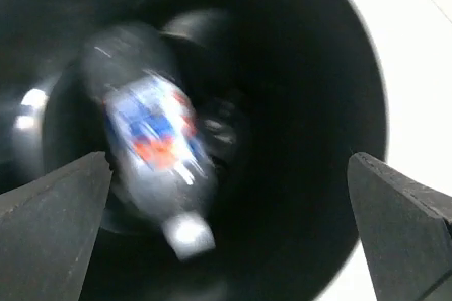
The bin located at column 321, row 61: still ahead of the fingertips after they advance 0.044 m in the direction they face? yes
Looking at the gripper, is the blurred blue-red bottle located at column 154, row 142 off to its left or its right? left
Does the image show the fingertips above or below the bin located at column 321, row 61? below
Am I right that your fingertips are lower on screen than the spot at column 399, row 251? no
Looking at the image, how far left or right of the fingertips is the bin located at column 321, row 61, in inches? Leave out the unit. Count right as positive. 2.2
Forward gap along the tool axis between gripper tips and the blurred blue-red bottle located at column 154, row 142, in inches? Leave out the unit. 3.5
